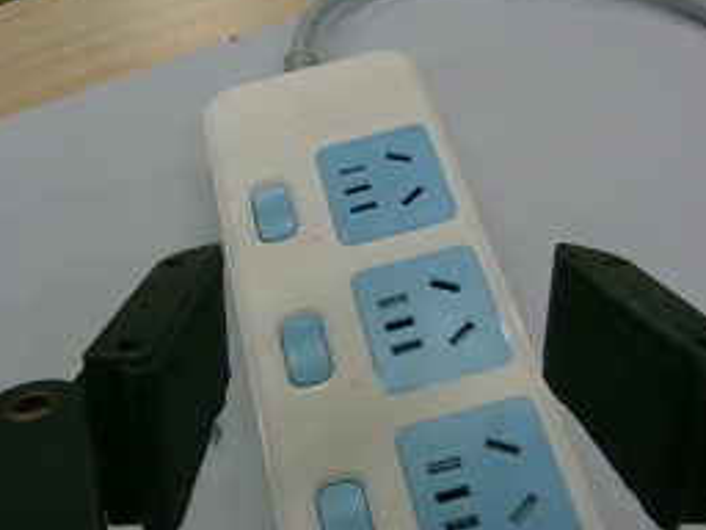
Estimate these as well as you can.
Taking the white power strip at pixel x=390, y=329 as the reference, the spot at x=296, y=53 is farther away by 0.053m.
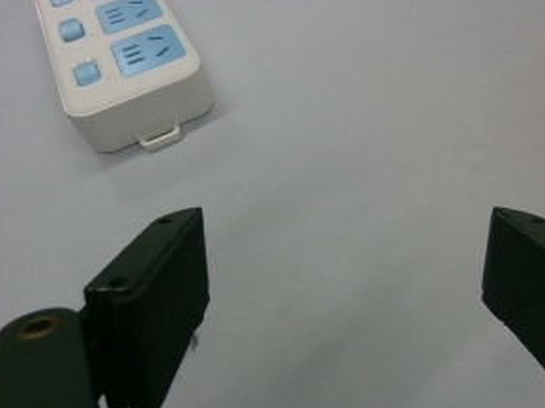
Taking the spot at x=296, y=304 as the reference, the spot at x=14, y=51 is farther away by 0.127m.
